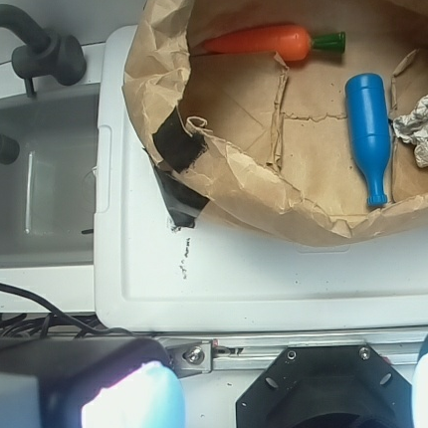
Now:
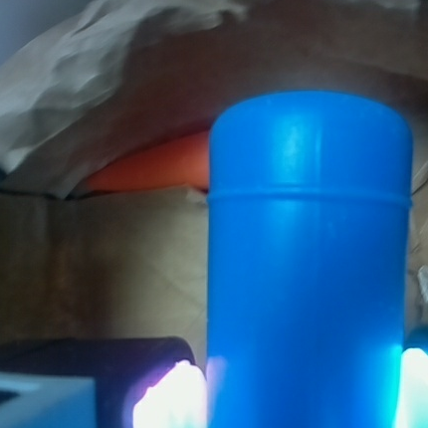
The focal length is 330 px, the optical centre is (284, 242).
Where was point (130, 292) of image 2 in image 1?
[219, 116]
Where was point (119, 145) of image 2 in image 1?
[237, 22]
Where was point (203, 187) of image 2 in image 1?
[280, 55]
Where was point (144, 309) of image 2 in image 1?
[227, 127]
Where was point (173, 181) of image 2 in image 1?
[263, 50]
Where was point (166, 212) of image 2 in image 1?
[251, 71]
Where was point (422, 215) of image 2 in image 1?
[399, 91]
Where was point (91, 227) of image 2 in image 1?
[198, 74]
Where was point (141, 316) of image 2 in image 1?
[224, 131]
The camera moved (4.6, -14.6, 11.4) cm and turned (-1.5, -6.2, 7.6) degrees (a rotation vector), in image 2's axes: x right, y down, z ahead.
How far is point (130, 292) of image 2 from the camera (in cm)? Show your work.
In image 1: (219, 116)
Lens distortion: small
Without the rotation = (219, 116) rotated by (1.5, 6.2, -7.6) degrees = (238, 116)
Parallax in y = 116 − 292 = -176 px
Pixels from centre = 116 − 242 = -126 px
Depth = (focal length × move down − pixels from centre × move ahead) / parallax = (330 × (-14.6) − (-126) × 11.4) / (-176) = (-4818 − (-1436.4)) / (-176) = -3381.6 / (-176) = 19.2 cm
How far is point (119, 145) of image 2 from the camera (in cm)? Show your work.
In image 1: (237, 22)
Lens distortion: too large to triangulate
Estimated depth ≈ 16.3 cm
